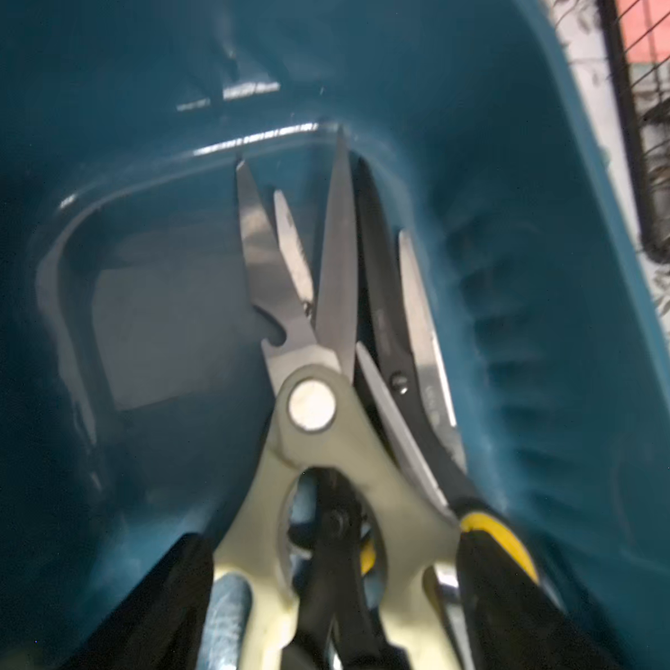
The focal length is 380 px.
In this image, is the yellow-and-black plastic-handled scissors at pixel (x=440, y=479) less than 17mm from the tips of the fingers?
no
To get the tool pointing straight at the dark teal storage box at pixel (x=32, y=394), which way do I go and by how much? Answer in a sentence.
Centering the claw on the dark teal storage box means moving it 89mm to the left and 22mm up.
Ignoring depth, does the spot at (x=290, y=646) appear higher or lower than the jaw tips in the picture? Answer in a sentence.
In the picture, the spot at (x=290, y=646) appears lower than the jaw tips.
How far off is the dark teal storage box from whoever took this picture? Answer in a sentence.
Along the camera's viewing axis, the dark teal storage box is 113mm out.
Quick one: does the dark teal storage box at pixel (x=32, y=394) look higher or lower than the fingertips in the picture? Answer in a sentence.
In the picture, the dark teal storage box at pixel (x=32, y=394) appears higher than the fingertips.
